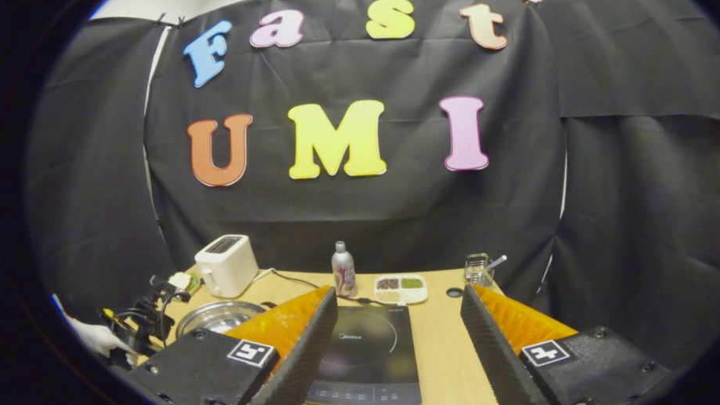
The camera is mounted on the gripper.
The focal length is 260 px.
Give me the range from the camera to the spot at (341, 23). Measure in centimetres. 79.5 centimetres
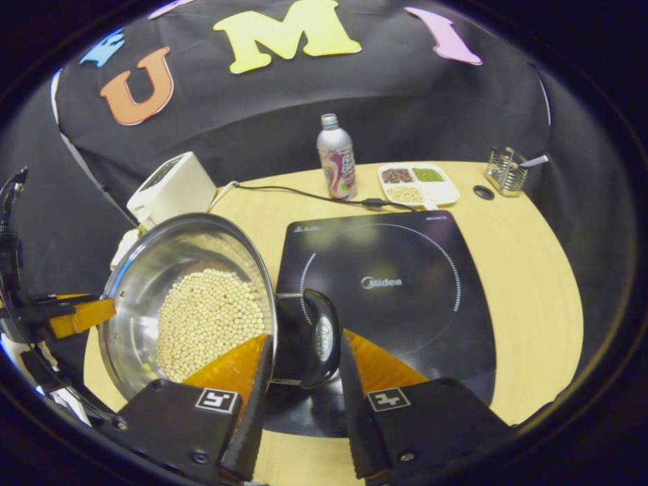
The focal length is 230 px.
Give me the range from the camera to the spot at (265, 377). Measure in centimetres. 8.4 centimetres
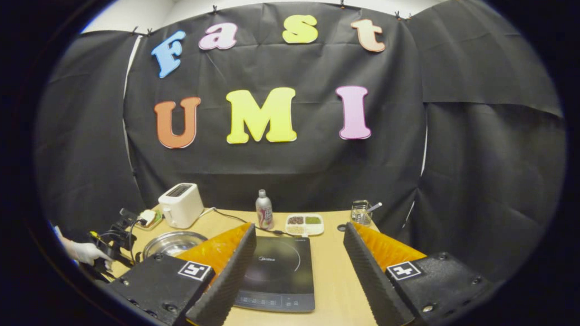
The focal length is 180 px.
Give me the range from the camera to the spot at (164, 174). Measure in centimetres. 92.6 centimetres
